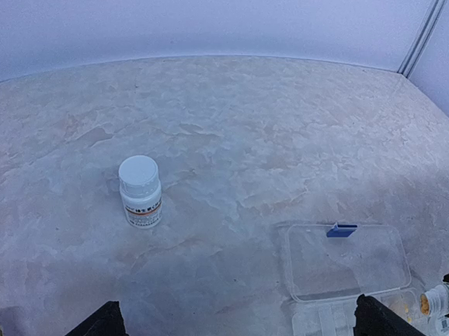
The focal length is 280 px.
In the end effector's frame, what displacement reaches the white cap?
1: left: 70 mm; up: 10 mm; forward: 108 mm
2: right: 70 mm; up: 10 mm; forward: 108 mm
1: left: 70 mm; up: 10 mm; forward: 108 mm
